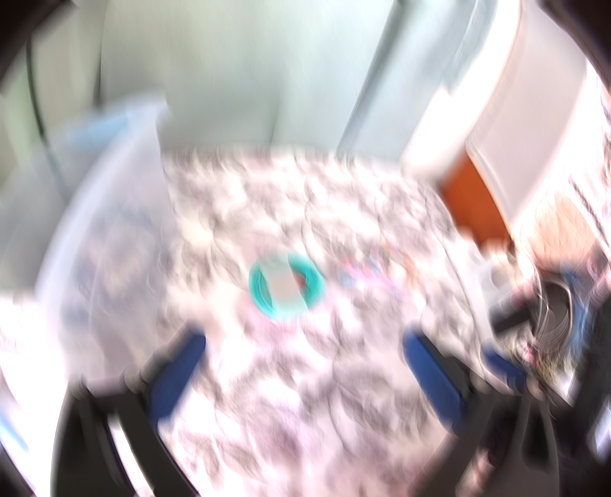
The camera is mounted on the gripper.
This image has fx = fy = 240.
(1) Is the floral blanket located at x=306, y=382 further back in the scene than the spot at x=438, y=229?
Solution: No.
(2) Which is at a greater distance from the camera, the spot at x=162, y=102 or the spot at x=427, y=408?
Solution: The spot at x=427, y=408.
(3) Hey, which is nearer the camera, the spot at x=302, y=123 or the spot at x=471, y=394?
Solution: The spot at x=471, y=394.
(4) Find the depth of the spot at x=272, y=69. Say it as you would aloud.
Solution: Twenty-two centimetres.
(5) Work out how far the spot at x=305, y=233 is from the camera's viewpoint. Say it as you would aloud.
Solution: Twenty-nine centimetres.
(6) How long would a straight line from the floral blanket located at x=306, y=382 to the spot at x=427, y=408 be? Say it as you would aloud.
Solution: Fourteen centimetres.
